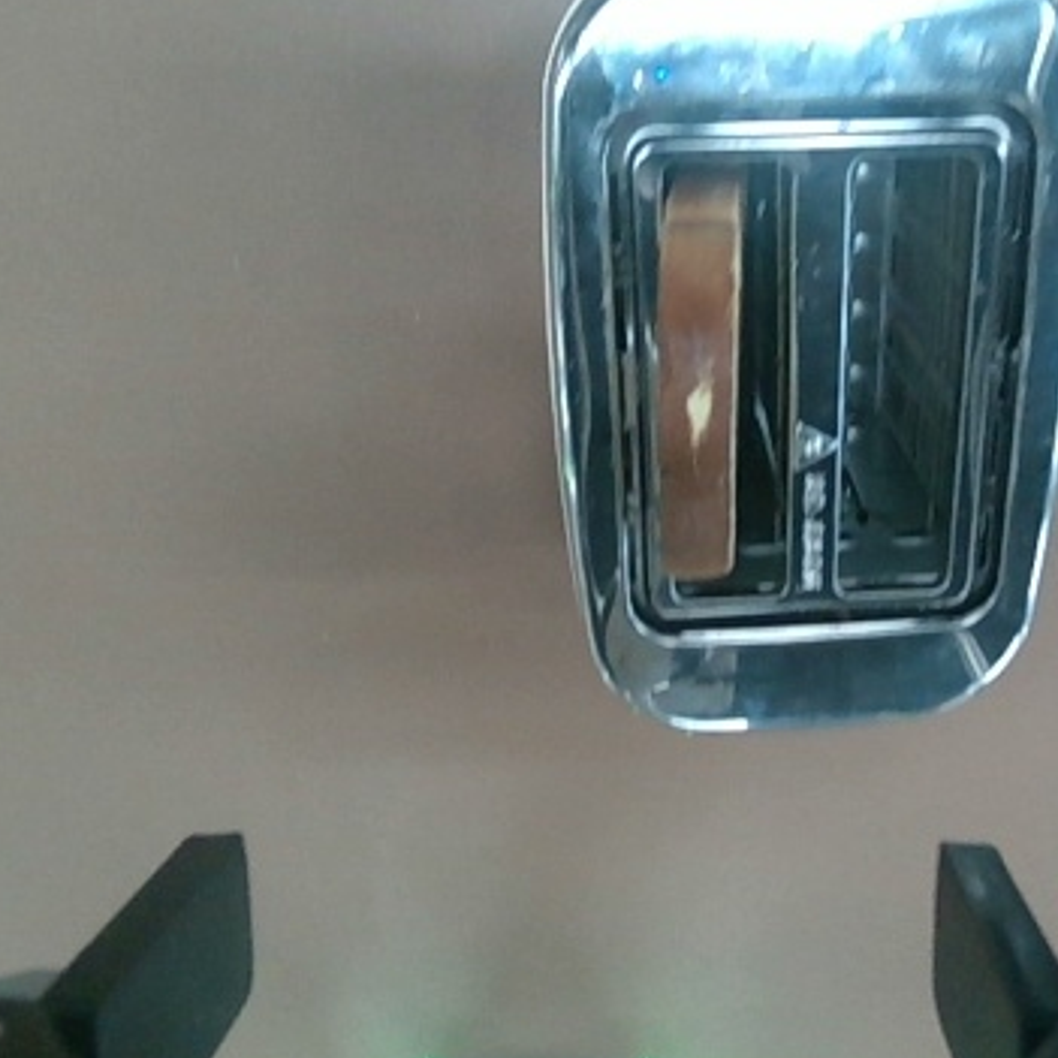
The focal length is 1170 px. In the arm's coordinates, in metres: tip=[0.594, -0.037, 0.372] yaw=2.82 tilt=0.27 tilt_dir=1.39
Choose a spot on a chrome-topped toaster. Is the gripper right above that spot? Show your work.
Chrome-topped toaster: pixel (815, 16)
Where the gripper would land: (613, 400)
Error right in the image ≈ 0.055 m
Error up in the image ≈ 0.107 m
Image right, in the arm's axes = (cos(yaw), sin(yaw)) = (cos(2.82), sin(2.82)) = (-0.949, 0.316)
Image up, in the arm's axes = (-sin(yaw), cos(yaw)) = (-0.316, -0.949)
Move = error right · image right + error up · image up = 0.055 · (-0.949, 0.316) + 0.107 · (-0.316, -0.949) = (-0.086, -0.084) m
New position = tip + move = (0.594, -0.037) + (-0.086, -0.084) = (0.508, -0.121) m
Length of the move = √((-0.086)² + (-0.084)²) = 0.120 m
Lined up (within 0.02 m)? 0.120 ≥ 0.02, so no
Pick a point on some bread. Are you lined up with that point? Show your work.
Bread: pixel (694, 378)
Where the gripper would land: (613, 400)
Error right in the image ≈ 0.024 m
Error up in the image ≈ 0.008 m
Image right, in the arm's axes = (cos(yaw), sin(yaw)) = (cos(2.82), sin(2.82)) = (-0.949, 0.316)
Image up, in the arm's axes = (-sin(yaw), cos(yaw)) = (-0.316, -0.949)
Move = error right · image right + error up · image up = 0.024 · (-0.949, 0.316) + 0.008 · (-0.316, -0.949) = (-0.025, 0.000) m
New position = tip + move = (0.594, -0.037) + (-0.025, 0.000) = (0.569, -0.037) m
Length of the move = √((-0.025)² + 0.000²) = 0.025 m
Lined up (within 0.02 m)? 0.025 ≥ 0.02, so no
